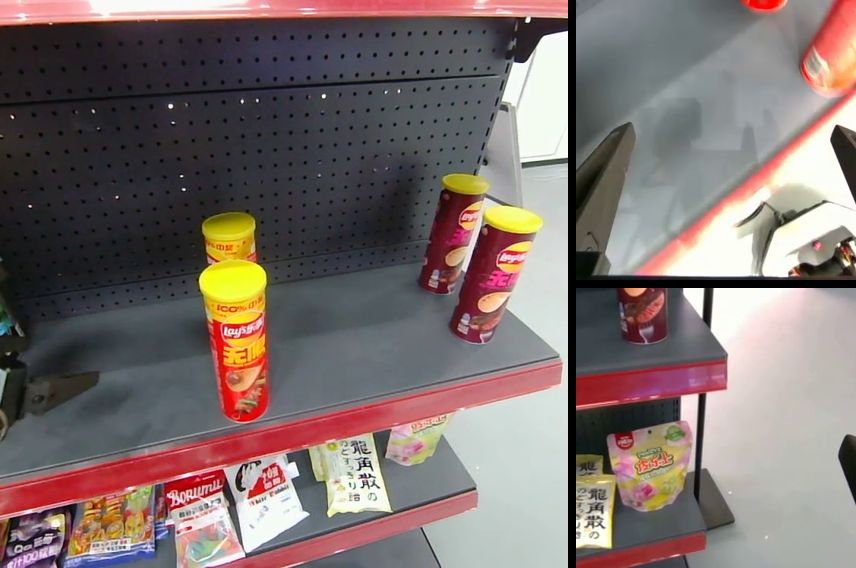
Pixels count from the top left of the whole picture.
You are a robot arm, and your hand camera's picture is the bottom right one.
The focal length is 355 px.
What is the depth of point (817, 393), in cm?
219.1
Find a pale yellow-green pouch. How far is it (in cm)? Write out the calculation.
Location: (650, 465)
Edges: (616, 476), (690, 460)
Size in the image = sqrt((690 - 616)^2 + (476 - 460)^2) = 76 px
Physical size ≈ 16.6 cm
Depth = focal length * physical size / size in the image = 355 * 16.6 / 76 = 77.5 cm
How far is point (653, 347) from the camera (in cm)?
49.3
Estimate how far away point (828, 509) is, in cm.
156.0
